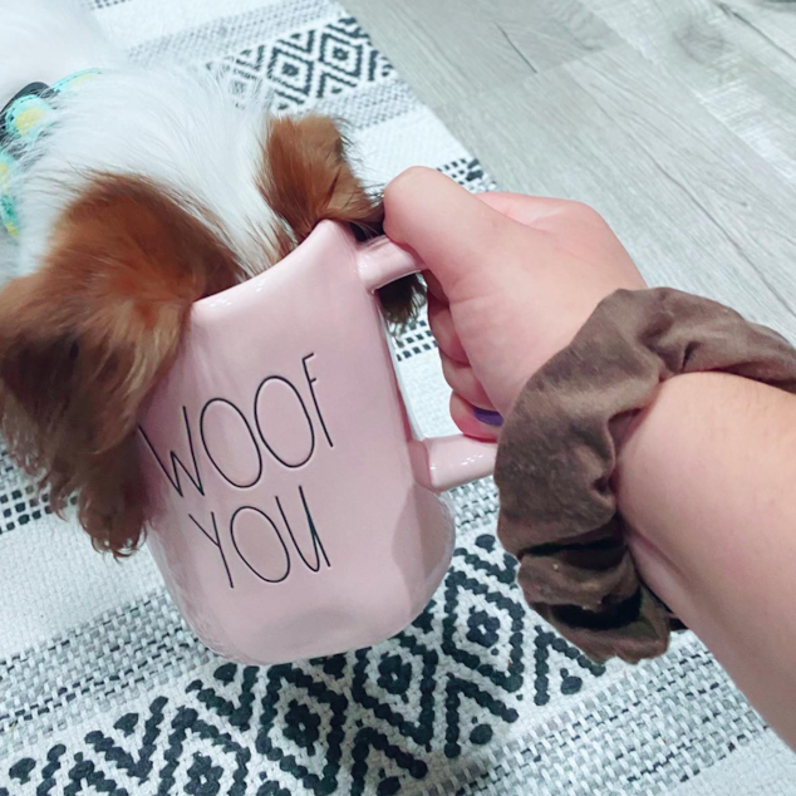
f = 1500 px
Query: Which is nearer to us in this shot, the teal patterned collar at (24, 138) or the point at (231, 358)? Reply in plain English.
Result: The teal patterned collar at (24, 138) and the point at (231, 358) differ in depth, and the closer of them is the point at (231, 358).
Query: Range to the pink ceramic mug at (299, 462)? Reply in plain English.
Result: The camera is separated from the pink ceramic mug at (299, 462) by 41.8 centimetres.
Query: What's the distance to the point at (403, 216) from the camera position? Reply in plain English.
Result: The camera is separated from the point at (403, 216) by 43.6 centimetres.
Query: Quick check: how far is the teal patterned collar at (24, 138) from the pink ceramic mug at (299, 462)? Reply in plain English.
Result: The actual distance between the teal patterned collar at (24, 138) and the pink ceramic mug at (299, 462) is close to 14.2 centimetres.
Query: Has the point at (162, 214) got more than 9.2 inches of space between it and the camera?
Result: yes
